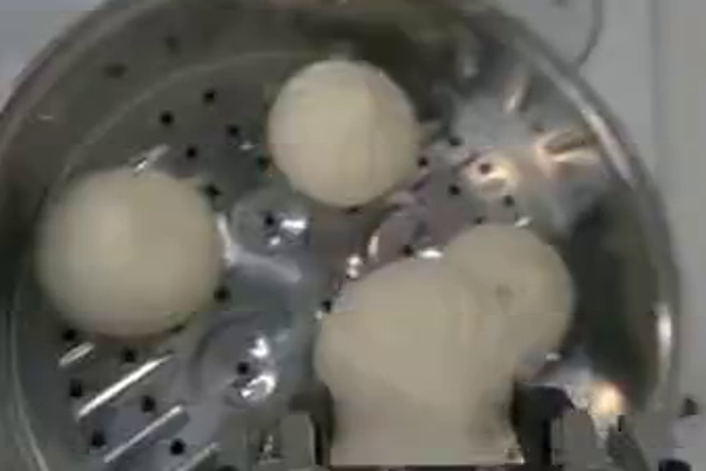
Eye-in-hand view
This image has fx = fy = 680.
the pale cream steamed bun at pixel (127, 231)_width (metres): 0.078
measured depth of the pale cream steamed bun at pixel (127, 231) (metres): 0.270
